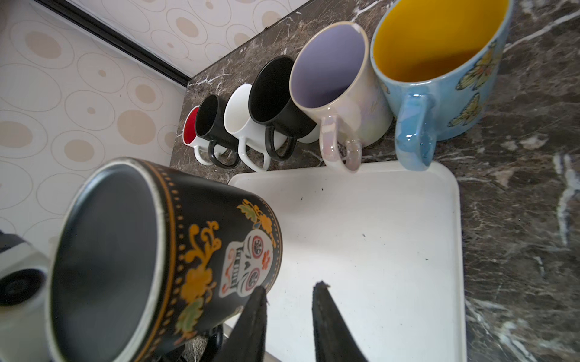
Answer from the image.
What distance separates pixel (516, 253) from the camera? Answer: 17.5 centimeters.
Along the viewing direction, how far away is pixel (287, 301)? Answer: 30.0 centimeters.
Checking: how far is pixel (530, 65) from my camera right now? Answer: 19.4 centimeters.
How far is pixel (445, 160) from where the picture was taken? Answer: 22.1 centimeters.
Who's farther from the camera here, pixel (484, 307) or pixel (136, 28)? Answer: Pixel (136, 28).
Compute the depth of pixel (251, 286) in camera coordinates. Answer: 12.8 centimeters.
Say how far pixel (287, 301) is from pixel (484, 307). Answer: 22.3 centimeters.
